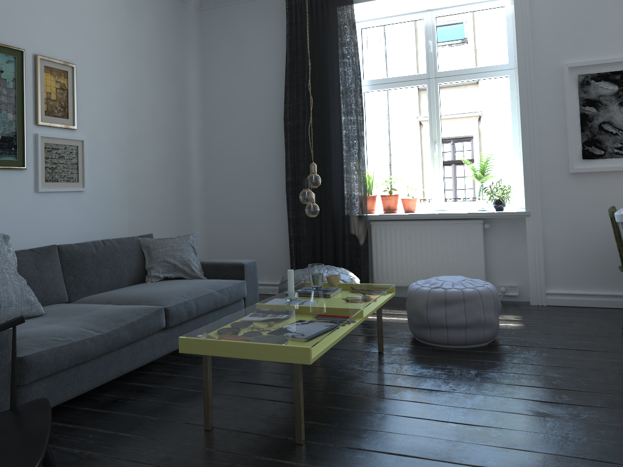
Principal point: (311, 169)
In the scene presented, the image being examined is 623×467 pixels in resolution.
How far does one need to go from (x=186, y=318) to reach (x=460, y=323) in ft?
5.48

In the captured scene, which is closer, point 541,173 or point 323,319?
point 541,173

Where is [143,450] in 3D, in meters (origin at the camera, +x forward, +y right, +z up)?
(2.10, -0.66, -1.10)

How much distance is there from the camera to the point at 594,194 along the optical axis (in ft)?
14.0

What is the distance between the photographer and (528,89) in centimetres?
446

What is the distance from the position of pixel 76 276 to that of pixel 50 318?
0.66m

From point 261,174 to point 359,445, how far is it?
11.6 ft

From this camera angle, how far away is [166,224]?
5005 millimetres

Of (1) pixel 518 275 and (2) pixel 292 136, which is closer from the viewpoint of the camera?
(1) pixel 518 275

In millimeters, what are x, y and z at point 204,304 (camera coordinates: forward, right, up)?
(3413, -684, -862)

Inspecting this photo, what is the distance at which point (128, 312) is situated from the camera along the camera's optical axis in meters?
2.93

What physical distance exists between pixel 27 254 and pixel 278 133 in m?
2.69

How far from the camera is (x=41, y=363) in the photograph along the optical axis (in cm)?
228

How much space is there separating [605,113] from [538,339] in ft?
6.42

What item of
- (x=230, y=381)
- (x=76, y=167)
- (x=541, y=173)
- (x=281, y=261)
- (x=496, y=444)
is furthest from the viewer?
(x=281, y=261)

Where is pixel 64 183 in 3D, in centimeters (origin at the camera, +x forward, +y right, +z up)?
(391, -181, -10)

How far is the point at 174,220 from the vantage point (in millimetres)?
5118

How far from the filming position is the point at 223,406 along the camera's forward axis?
8.27 feet

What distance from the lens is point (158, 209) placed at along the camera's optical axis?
491 centimetres

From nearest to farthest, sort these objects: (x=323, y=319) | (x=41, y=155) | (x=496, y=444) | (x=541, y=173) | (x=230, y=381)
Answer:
(x=496, y=444)
(x=230, y=381)
(x=41, y=155)
(x=541, y=173)
(x=323, y=319)

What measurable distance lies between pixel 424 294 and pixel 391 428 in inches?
50.3

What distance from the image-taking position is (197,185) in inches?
217

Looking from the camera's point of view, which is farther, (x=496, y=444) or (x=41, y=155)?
(x=41, y=155)
